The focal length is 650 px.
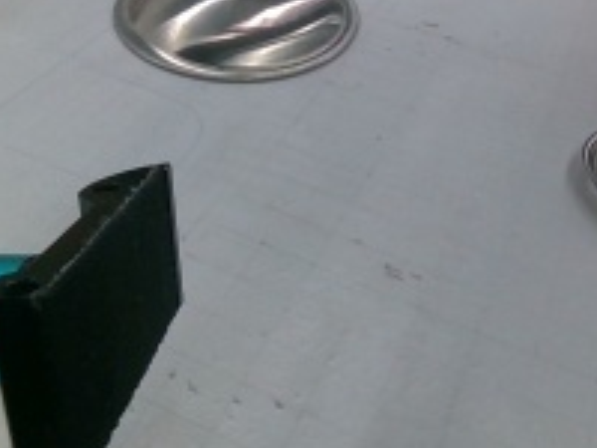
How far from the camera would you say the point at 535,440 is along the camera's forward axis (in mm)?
225

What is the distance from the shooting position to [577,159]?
0.32 meters

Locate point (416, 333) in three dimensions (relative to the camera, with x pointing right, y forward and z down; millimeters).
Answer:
(46, 253, 42)

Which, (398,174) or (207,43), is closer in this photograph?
(398,174)

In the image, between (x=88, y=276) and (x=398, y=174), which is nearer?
(x=88, y=276)

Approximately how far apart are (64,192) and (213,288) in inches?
3.38

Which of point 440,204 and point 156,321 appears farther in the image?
point 440,204

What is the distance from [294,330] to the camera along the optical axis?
25.3cm

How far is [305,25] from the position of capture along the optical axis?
387 millimetres

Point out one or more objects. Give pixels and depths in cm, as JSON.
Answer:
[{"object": "mat", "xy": [374, 252], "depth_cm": 27.9}]

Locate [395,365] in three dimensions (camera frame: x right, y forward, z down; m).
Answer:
(0.037, 0.244, 0.052)

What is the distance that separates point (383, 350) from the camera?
0.25m

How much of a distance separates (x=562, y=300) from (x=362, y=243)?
0.09 meters

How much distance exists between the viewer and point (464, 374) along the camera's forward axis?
24.2cm

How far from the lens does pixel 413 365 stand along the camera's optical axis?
244mm

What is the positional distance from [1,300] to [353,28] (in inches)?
13.86

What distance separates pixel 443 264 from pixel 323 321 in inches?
2.32

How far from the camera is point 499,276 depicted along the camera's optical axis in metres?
0.27
